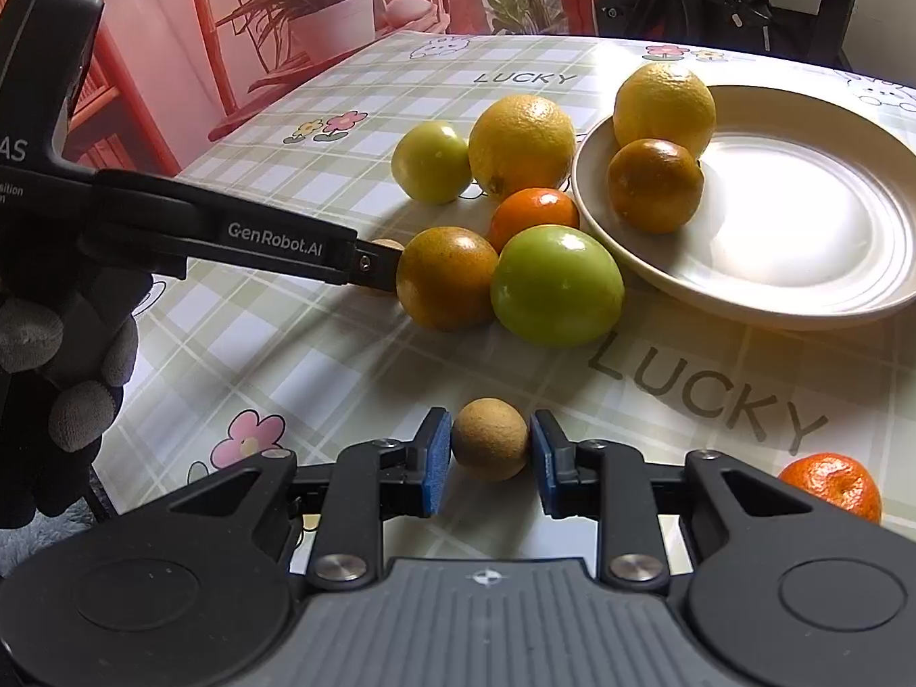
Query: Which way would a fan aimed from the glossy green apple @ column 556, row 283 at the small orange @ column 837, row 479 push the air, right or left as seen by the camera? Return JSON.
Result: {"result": "right"}
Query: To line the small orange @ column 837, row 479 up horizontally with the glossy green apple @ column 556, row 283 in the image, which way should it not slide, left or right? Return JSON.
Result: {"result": "right"}
